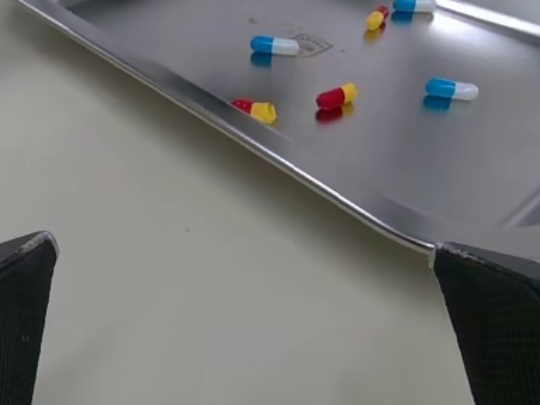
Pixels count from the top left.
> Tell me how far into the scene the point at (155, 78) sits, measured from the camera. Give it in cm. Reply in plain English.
The distance from the camera to the point at (155, 78) is 20.5 centimeters.
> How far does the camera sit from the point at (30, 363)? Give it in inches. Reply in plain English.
The camera is separated from the point at (30, 363) by 3.2 inches.
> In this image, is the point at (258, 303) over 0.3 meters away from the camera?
No
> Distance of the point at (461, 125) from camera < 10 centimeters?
No
